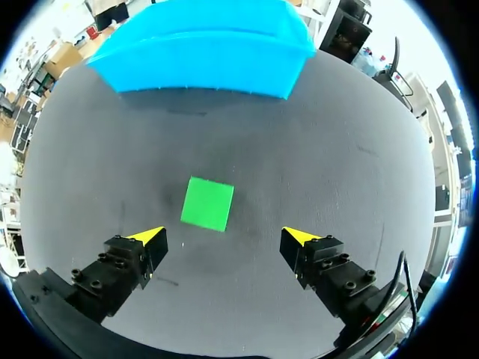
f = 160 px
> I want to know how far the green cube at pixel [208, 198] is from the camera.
The estimated depth of the green cube at pixel [208, 198] from the camera is 9.7 centimetres.
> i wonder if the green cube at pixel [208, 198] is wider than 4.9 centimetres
no
